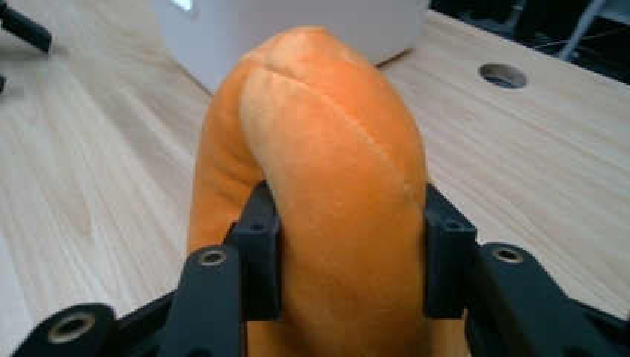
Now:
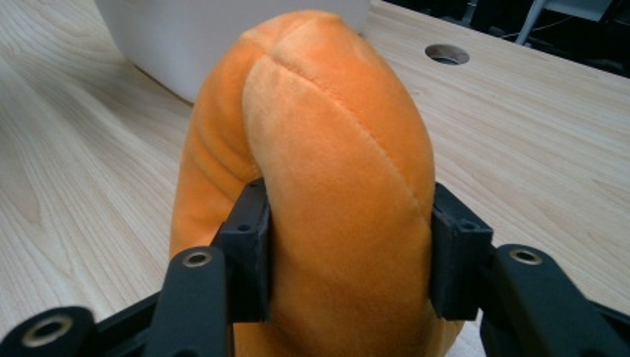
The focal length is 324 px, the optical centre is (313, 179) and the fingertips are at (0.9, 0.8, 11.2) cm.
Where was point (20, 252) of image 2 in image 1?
[70, 265]
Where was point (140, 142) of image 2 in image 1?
[185, 154]
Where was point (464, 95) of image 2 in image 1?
[522, 125]
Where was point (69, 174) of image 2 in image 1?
[117, 185]
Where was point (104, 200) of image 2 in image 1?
[151, 216]
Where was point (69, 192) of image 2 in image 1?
[117, 205]
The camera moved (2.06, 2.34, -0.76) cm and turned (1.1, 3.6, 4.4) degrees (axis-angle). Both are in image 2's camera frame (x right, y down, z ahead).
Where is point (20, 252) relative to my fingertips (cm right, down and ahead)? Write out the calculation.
Match in image 1: (70, 265)
Lens distortion: small
Corrected for the turn = (70, 265) rotated by (-1.1, -3.6, -4.4) degrees = (43, 297)
Disparity in y = 297 − 252 = 45 px
Pixels from centre = 297 − 179 = 118 px
Depth = (focal length × move down − pixels from centre × move ahead) ÷ disparity = (324 × 2.34 − 118 × (-0.76)) ÷ 45 = (758.16 − (-89.68)) ÷ 45 = 847.84 ÷ 45 = 18.8 cm
Right of the camera ≈ -17.2 cm
Down from the camera ≈ 4.3 cm
Offset = (right, down, depth) − fingertips = (-17.2, 4.3, 18.8) − (0.9, 0.8, 11.2) = (-18.1, 3.5, 7.6) cm
Would the fingertips close on that exact spot? no
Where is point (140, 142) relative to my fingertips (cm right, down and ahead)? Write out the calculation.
Match in image 1: (185, 154)
Lens distortion: small
Corrected for the turn = (185, 154) rotated by (-1.1, -3.6, -4.4) degrees = (160, 171)
Disparity in y = 171 − 142 = 29 px
Pixels from centre = 171 − 179 = -8 px
Depth = (focal length × move down − pixels from centre × move ahead) ÷ disparity = (324 × 2.34 − (-8) × (-0.76)) ÷ 29 = (758.16 − 6.08) ÷ 29 = 752.08 ÷ 29 = 25.9 cm
Right of the camera ≈ -14.0 cm
Down from the camera ≈ -3.0 cm
Offset = (right, down, depth) − fingertips = (-14.0, -3.0, 25.9) − (0.9, 0.8, 11.2) = (-14.9, -3.8, 14.7) cm
Would the fingertips close on that exact spot? no
